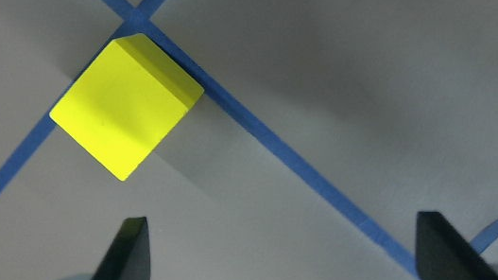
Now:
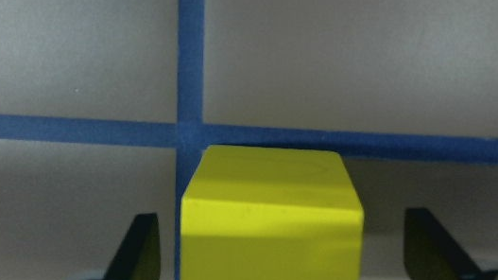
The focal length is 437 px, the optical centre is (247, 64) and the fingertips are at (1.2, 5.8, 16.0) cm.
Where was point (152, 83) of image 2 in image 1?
out of view
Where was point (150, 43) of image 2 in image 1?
out of view
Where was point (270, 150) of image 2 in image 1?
[171, 61]
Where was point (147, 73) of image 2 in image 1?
out of view
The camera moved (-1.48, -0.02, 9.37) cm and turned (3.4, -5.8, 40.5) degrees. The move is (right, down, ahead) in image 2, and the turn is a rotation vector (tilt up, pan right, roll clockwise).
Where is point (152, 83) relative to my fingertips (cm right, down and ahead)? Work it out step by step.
Same point in image 1: out of view, so can't triangulate
Depth ≈ 16.9 cm
Right of the camera = (x − centre x) × depth / focal length = (152 − 247) × 16.9 / 437 = -3.7 cm
Down from the camera = (y − centre y) × depth / focal length = (83 − 64) × 16.9 / 437 = 0.7 cm
Offset = (right, down, depth) − fingertips = (-3.7, 0.7, 16.9) − (1.2, 5.8, 16.0) = (-4.9, -5.1, 0.9) cm
Is that point where the fingertips would close? no
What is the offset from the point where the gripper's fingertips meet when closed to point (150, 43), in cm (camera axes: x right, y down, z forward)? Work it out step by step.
Same point in image 1: out of view, so can't triangulate
Depth ≈ 16.7 cm
Right of the camera = (x − centre x) × depth / focal length = (150 − 247) × 16.7 / 437 = -3.7 cm
Down from the camera = (y − centre y) × depth / focal length = (43 − 64) × 16.7 / 437 = -0.8 cm
Offset = (right, down, depth) − fingertips = (-3.7, -0.8, 16.7) − (1.2, 5.8, 16.0) = (-4.9, -6.6, 0.7) cm
Is that point where the fingertips would close? no
